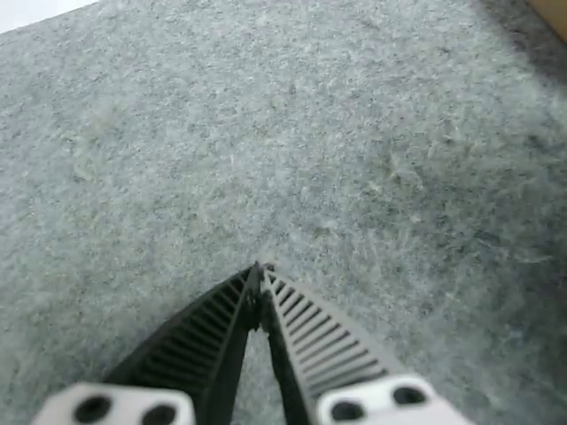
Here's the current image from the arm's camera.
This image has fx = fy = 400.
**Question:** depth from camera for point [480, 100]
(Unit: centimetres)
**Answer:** 22.0 centimetres

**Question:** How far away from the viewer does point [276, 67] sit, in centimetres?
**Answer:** 27.1 centimetres

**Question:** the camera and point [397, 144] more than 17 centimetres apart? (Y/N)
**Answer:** Y

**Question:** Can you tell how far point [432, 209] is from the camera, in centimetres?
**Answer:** 19.1 centimetres

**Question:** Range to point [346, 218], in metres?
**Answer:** 0.198 metres

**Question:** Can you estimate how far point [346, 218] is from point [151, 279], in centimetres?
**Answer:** 10.3 centimetres

